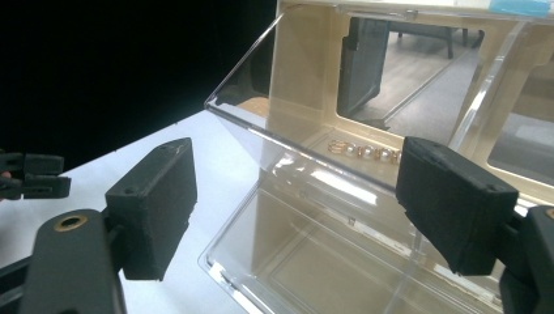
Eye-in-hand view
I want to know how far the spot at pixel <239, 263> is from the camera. 22.7 centimetres, roughly.
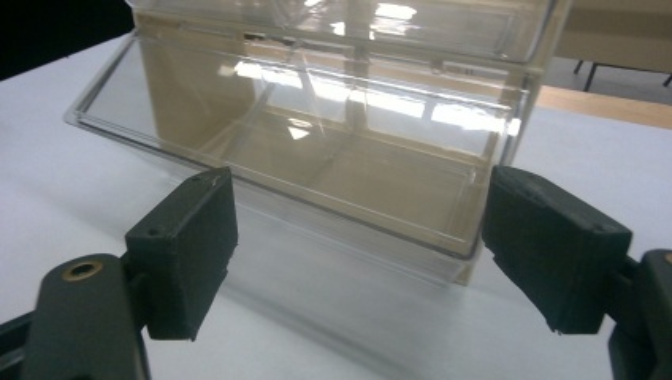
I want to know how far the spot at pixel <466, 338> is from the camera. 19.5 centimetres, roughly.
